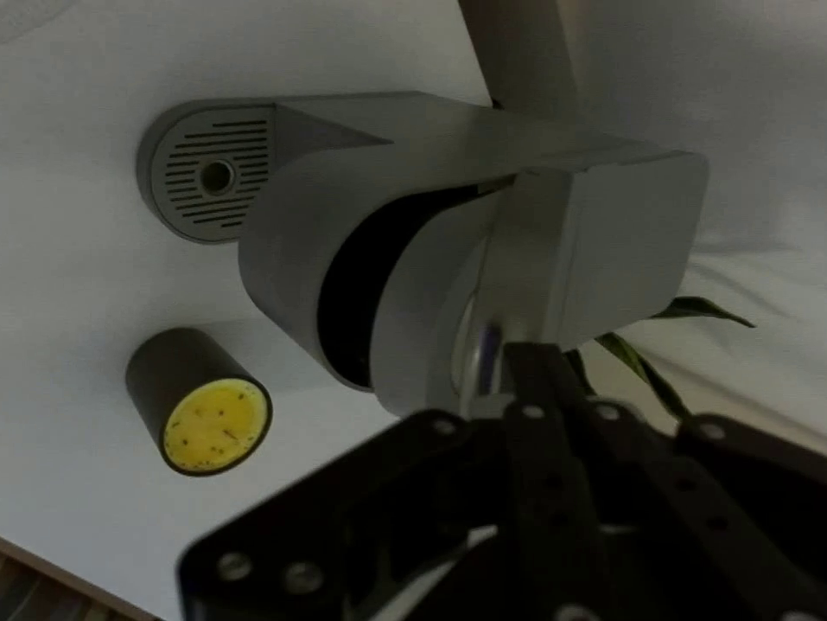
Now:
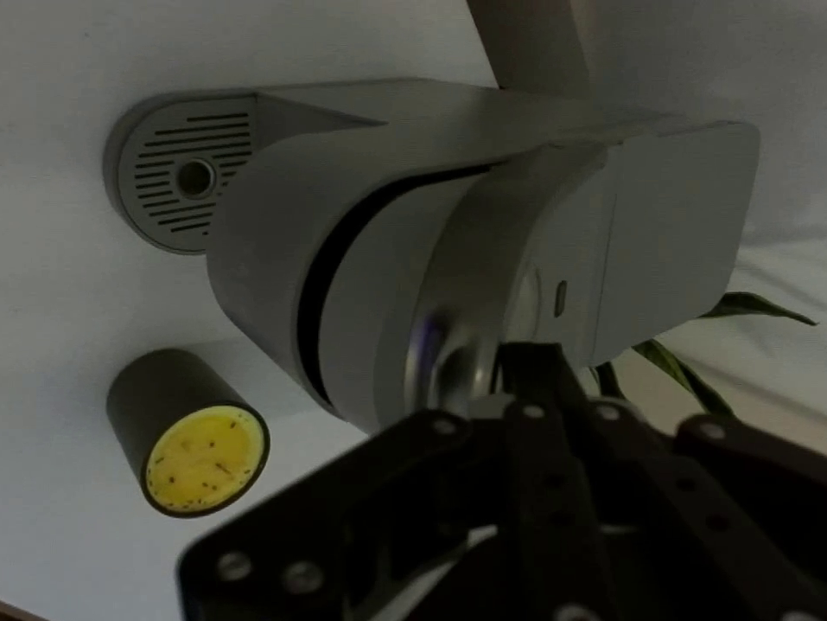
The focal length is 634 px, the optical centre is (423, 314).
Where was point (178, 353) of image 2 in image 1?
[192, 331]
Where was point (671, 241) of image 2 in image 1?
[627, 253]
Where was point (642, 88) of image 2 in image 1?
[623, 105]
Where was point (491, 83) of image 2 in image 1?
[485, 101]
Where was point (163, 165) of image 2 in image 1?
[190, 165]
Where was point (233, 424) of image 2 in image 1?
[241, 396]
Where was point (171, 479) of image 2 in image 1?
[184, 442]
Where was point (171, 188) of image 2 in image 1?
[196, 185]
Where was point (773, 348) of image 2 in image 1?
[735, 350]
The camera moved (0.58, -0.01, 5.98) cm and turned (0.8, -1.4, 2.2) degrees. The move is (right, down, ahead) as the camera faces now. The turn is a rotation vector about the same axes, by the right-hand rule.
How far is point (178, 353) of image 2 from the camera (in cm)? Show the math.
Match in image 1: (192, 331)
Lens distortion: small
Without the rotation = (192, 331) rotated by (-0.8, 1.4, -2.2) degrees = (210, 348)
Disparity in x = 210 - 178 = 32 px
Pixels from centre = 210 - 423 = -213 px
Depth = (focal length × move right - pixels from centre × move ahead) / disparity = (634 × 0.58 - (-213) × 5.98) / 32 = (367.72 - (-1273.74)) / 32 = 1641.46 / 32 = 51.3 cm
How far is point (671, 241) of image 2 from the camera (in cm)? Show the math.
Match in image 1: (627, 253)
Lens distortion: small
Without the rotation = (627, 253) rotated by (-0.8, 1.4, -2.2) degrees = (642, 253)
Disparity in x = 642 - 671 = -29 px
Pixels from centre = 642 - 423 = 219 px
Depth = (focal length × move right - pixels from centre × move ahead) / disparity = (634 × 0.58 - 219 × 5.98) / (-29) = (367.72 - 1309.62) / (-29) = -941.9 / (-29) = 32.5 cm
